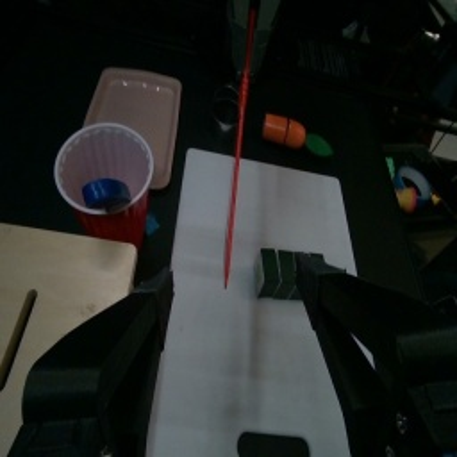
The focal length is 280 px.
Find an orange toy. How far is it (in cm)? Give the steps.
Location: (286, 129)
Endpoints: (262, 125), (303, 137)
Size in pixels = √((303 − 262)² + (137 − 125)²) = 43 px
Real size ≈ 7.2 cm
Distance from the camera = focal length × real size / size in pixels = 280 × 7.2 / 43 = 46.9 cm
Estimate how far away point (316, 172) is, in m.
0.476
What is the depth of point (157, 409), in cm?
28.7
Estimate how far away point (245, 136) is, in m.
0.484
